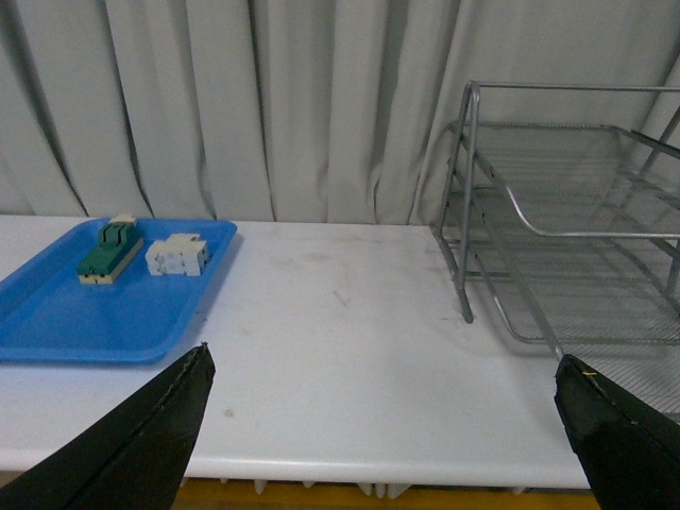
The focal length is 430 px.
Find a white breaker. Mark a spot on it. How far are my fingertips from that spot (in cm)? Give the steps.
Where the fingertips would meet: pixel (376, 350), depth ≈ 10.2 cm
White breaker: pixel (183, 254), depth ≈ 60.7 cm
Ahead = object depth − fingertip depth = 60.7 − 10.2 = 50.5 cm
Right of the fingertips ≈ -23.3 cm
Down from the fingertips ≈ -3.1 cm
Total distance = √(ahead² + right² + down²) = √(50.5² + (-23.3)² + (-3.1)²) = 55.7 cm
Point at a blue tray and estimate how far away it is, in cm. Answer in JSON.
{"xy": [55, 318], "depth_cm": 53.8}
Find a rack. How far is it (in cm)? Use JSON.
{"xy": [577, 188], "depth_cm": 69.8}
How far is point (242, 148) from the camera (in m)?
0.687
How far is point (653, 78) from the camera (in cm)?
61.0
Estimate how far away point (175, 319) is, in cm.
53.5
